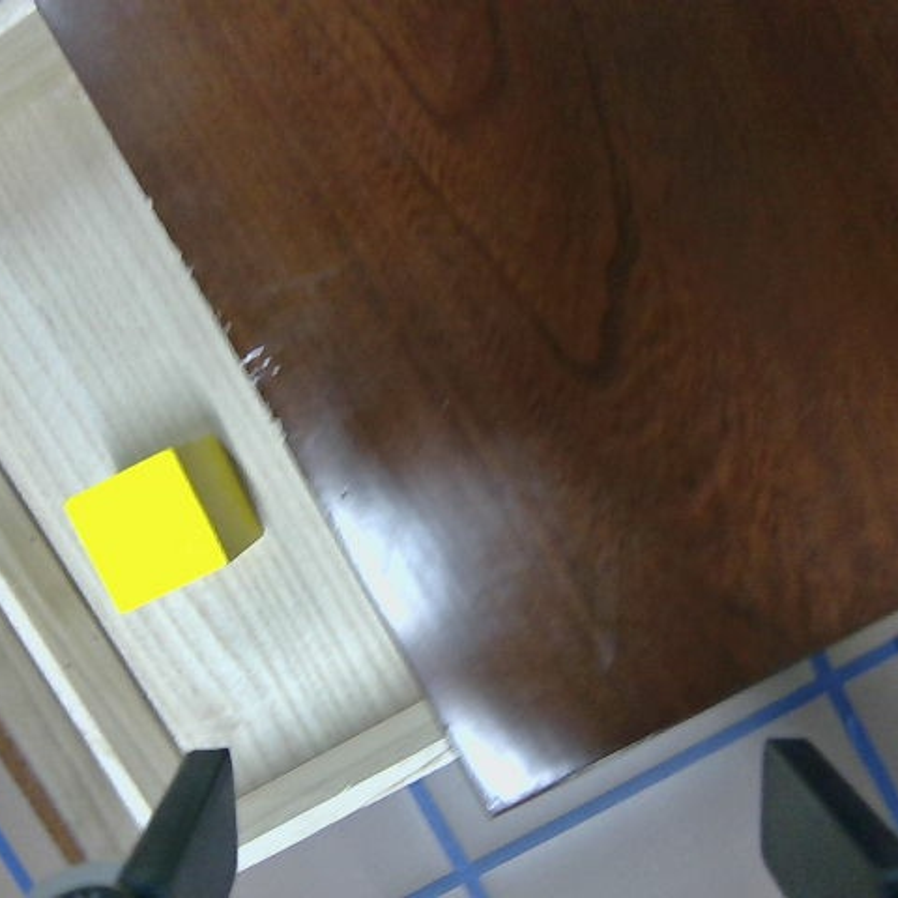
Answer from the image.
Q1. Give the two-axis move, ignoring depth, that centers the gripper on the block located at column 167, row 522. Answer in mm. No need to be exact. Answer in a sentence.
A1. Translate 114 mm to the left and 10 mm up.

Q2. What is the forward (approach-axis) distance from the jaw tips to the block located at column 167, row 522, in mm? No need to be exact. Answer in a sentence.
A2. I'd say 183 mm.

